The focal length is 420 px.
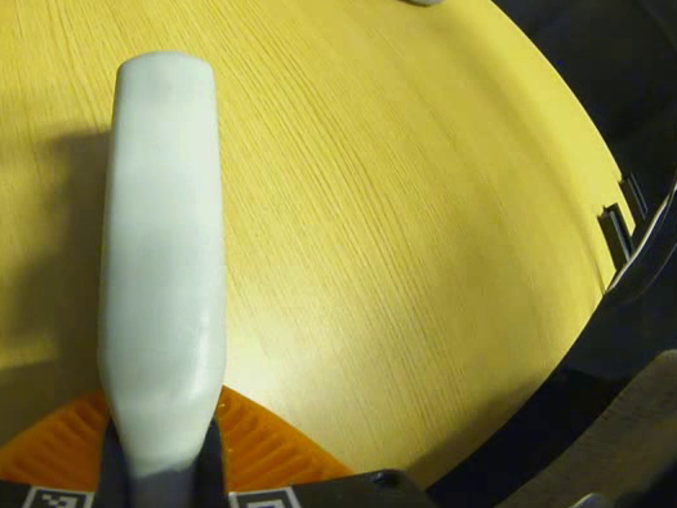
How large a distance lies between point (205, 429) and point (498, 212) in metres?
0.287

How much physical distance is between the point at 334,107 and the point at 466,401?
238 mm

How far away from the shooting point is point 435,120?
0.314m

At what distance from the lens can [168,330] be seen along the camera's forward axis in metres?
0.099

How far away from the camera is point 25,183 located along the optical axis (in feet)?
0.483

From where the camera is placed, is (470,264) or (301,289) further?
(470,264)

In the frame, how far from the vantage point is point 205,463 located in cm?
9.7

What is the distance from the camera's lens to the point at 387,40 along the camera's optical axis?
1.080ft

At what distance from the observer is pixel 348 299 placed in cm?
22.3

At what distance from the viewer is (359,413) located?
0.211m

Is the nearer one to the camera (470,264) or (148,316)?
(148,316)

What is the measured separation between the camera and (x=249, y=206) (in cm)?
20.6

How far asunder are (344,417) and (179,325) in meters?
0.139

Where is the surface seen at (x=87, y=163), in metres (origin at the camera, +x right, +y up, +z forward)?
(-0.119, 0.050, 0.166)

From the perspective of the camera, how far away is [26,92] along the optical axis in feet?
0.509

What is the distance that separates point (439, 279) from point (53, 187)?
231 mm

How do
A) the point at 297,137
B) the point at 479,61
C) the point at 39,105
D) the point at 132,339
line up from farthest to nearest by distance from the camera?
the point at 479,61
the point at 297,137
the point at 39,105
the point at 132,339

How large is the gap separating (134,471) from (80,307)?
9.2cm

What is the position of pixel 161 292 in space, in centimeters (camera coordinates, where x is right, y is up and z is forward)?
(-4.5, -1.2, 10.0)

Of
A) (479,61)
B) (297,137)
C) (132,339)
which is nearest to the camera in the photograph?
(132,339)

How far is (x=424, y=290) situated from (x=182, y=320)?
0.591 feet

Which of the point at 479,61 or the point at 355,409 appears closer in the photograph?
the point at 355,409

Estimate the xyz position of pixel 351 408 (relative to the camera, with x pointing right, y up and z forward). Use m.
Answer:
(0.014, -0.091, 0.209)
